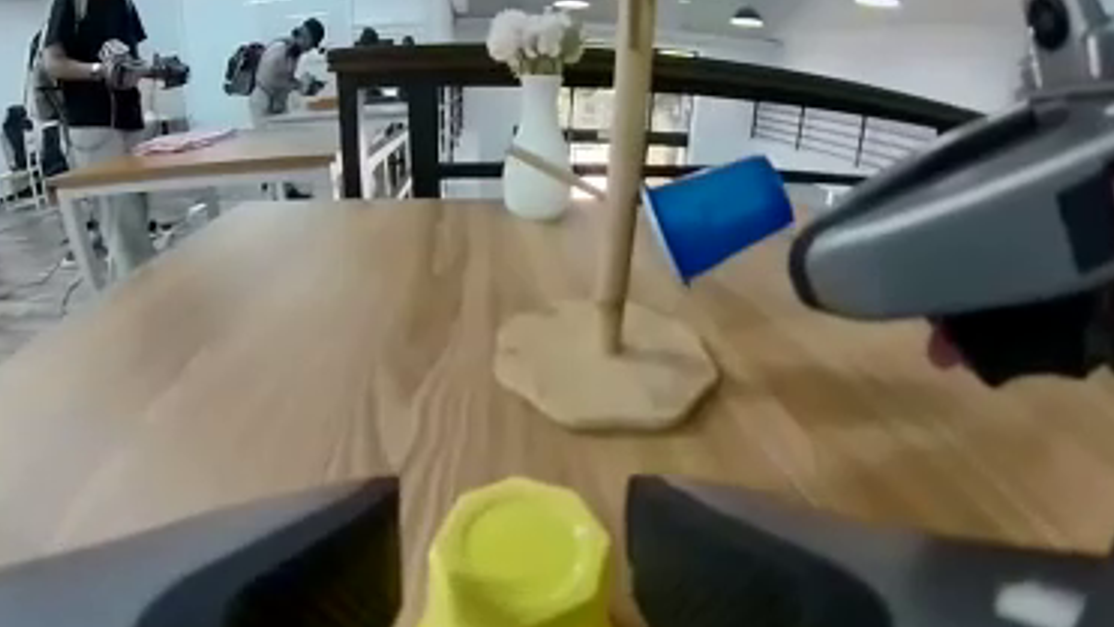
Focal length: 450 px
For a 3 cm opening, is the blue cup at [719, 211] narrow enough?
nope

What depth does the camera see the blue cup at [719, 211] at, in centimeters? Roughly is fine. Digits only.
24

